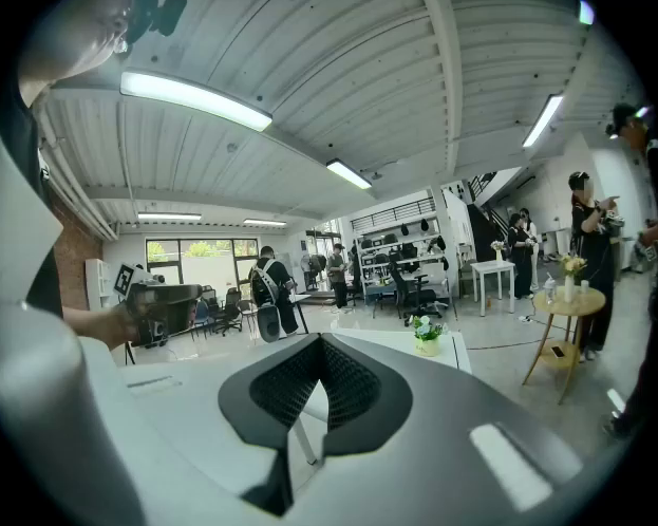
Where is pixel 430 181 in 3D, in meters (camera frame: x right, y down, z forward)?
(2.386, -1.885, 3.138)

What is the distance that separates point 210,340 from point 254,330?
1014 millimetres

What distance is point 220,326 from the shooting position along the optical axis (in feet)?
11.566

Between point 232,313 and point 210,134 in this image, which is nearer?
point 210,134

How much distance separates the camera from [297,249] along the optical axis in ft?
20.322

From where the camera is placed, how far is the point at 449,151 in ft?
6.858

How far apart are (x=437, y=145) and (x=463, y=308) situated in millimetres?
2794

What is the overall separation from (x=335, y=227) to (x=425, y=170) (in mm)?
4324

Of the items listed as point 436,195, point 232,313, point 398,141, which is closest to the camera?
point 398,141

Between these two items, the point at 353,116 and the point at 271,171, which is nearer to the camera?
the point at 353,116

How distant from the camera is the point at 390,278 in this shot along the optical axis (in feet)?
10.113

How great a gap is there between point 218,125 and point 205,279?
4.429 m

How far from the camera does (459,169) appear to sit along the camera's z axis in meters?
2.691

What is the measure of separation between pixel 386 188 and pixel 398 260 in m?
1.842

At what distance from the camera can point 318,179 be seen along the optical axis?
111.03 inches

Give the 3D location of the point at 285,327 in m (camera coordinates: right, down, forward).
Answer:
(-0.579, 0.882, 2.042)

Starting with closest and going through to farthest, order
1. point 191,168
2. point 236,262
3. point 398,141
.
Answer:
point 191,168 → point 398,141 → point 236,262

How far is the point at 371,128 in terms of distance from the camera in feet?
5.460

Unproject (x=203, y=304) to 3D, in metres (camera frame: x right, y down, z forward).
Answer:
(-3.114, 1.072, 3.304)

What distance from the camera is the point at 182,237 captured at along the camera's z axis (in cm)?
359.8

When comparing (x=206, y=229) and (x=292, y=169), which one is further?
(x=206, y=229)

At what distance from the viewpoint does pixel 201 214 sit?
252.3 centimetres

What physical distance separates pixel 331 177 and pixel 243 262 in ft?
13.349
